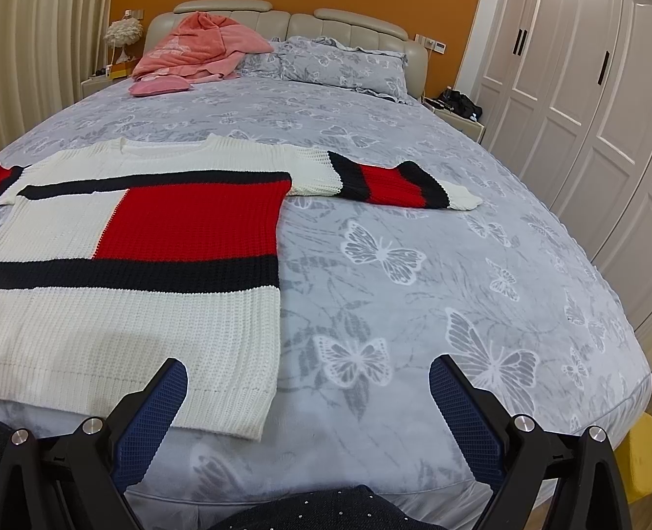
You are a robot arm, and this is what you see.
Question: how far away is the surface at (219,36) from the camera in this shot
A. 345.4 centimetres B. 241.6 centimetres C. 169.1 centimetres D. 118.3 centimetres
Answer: D. 118.3 centimetres

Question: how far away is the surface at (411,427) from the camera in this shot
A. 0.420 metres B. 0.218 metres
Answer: B. 0.218 metres

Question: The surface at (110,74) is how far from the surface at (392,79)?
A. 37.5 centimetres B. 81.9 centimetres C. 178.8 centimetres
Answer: C. 178.8 centimetres

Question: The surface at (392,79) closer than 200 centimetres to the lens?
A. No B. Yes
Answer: B. Yes

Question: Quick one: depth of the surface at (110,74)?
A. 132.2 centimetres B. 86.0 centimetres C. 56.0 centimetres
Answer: A. 132.2 centimetres

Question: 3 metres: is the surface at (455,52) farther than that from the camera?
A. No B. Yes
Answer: A. No

